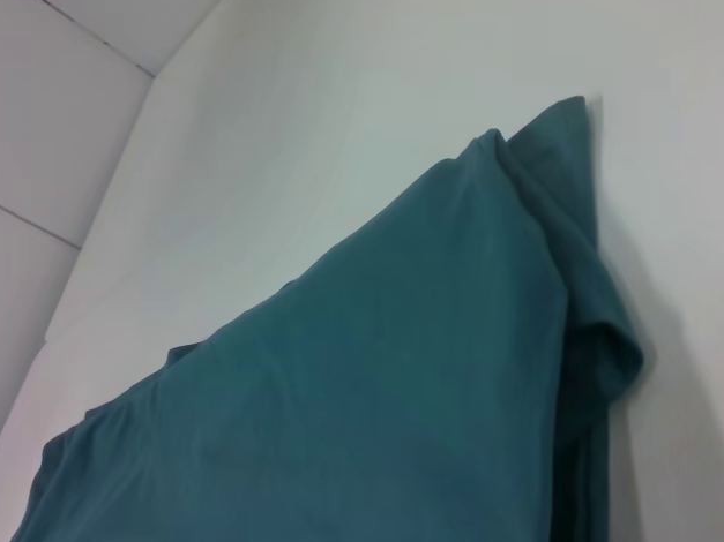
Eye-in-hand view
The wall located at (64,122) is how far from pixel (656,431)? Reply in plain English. I get 46.2 inches.
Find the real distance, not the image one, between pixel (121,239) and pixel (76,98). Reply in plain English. My estimate is 16.6 inches.
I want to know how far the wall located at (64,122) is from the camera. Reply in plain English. Close to 47.0 inches.
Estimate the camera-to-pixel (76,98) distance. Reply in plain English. 48.2 inches, roughly.
